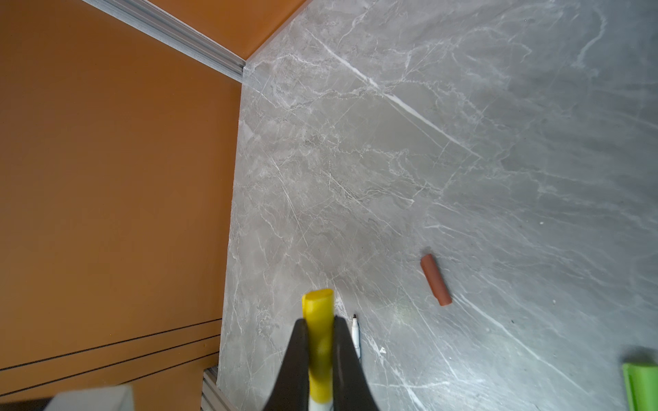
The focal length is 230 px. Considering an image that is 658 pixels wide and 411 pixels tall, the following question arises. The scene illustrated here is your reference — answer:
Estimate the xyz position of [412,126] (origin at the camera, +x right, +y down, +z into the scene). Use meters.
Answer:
(0.100, -0.075, 0.253)

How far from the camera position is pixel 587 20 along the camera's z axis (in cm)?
16.8

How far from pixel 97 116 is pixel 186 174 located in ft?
0.580

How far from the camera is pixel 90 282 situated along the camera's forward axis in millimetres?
419

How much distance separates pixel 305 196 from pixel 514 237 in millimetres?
256

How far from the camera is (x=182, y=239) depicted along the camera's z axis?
0.526m

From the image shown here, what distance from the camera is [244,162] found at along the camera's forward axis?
1.716 ft

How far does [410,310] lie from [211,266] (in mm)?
494

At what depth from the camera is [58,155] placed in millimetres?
399

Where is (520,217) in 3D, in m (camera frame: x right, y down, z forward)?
(0.157, 0.014, 0.181)

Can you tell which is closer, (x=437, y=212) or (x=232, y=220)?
(x=437, y=212)

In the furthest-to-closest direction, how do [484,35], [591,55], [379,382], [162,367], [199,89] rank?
[199,89] > [162,367] > [379,382] > [484,35] > [591,55]

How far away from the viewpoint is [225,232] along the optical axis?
59.3 cm

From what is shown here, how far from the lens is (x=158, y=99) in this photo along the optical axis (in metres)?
0.507

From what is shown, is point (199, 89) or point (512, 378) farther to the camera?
point (199, 89)

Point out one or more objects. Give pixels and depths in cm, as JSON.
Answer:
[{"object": "yellow cap", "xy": [318, 302], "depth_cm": 8.7}]

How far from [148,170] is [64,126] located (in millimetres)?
136

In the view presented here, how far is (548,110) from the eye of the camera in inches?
6.98
